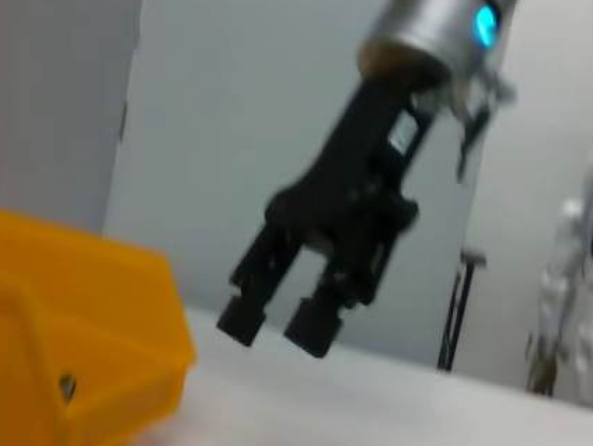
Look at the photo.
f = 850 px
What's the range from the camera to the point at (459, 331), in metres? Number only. 2.517
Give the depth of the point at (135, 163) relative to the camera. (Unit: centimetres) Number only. 92.2
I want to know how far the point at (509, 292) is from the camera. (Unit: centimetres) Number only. 264.8
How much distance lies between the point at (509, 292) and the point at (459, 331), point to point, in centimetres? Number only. 24.2
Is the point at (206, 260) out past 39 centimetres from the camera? yes
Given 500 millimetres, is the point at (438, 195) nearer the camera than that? no
